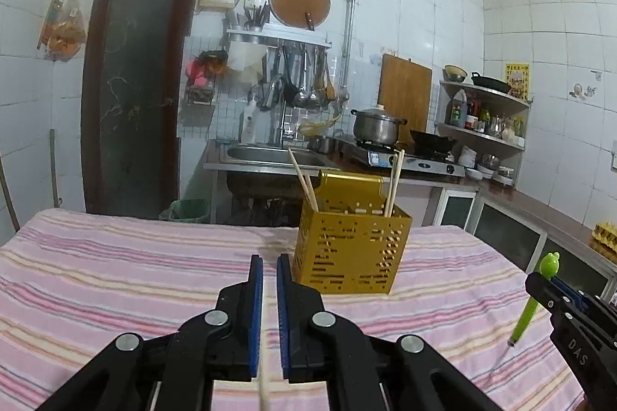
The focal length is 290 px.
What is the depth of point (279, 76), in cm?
143.9
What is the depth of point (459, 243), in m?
0.57
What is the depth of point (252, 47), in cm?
135.3
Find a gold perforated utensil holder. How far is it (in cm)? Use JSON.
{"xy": [350, 253], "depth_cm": 37.9}
